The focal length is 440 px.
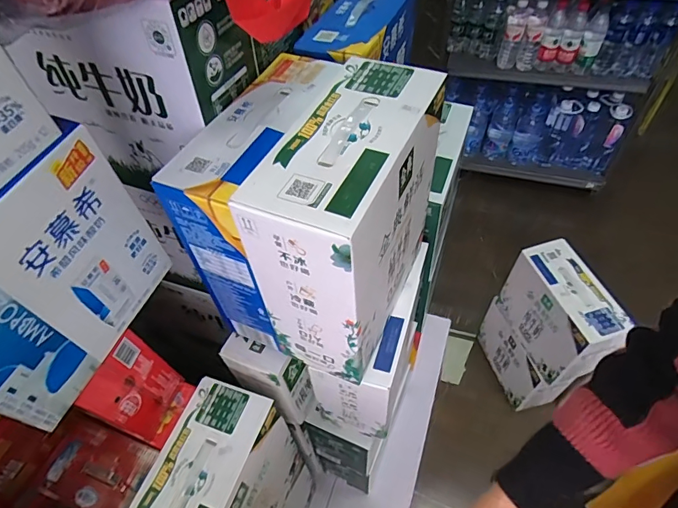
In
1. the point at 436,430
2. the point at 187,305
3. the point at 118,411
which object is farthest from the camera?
the point at 436,430

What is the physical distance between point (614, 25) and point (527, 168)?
54.2cm

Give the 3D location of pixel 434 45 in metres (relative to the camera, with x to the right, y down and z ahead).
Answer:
(0.534, -1.160, 2.425)

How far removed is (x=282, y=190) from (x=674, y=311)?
0.352 meters

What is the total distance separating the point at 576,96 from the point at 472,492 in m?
1.320

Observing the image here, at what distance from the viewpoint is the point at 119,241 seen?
46.9 centimetres

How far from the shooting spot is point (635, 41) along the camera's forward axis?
4.318 ft

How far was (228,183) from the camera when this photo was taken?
16.57 inches

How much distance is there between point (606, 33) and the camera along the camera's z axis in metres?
1.335

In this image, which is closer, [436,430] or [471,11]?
[436,430]

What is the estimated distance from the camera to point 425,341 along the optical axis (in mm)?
1310

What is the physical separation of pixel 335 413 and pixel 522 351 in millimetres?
638

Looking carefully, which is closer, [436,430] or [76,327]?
[76,327]

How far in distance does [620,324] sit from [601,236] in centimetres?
78.2

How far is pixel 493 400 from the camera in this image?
1314 mm

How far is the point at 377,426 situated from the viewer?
721mm

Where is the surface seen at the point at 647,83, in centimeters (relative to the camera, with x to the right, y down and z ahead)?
(99.1, -54.8, 140.0)

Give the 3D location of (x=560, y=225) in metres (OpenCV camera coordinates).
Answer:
(0.837, -0.109, 1.647)

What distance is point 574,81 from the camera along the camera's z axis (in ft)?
4.800

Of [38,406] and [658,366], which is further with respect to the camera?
[38,406]

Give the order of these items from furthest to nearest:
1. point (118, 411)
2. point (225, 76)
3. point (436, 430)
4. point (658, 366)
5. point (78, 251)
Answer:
point (436, 430)
point (118, 411)
point (225, 76)
point (78, 251)
point (658, 366)

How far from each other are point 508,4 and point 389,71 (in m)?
1.155

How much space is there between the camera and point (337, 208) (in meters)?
0.369
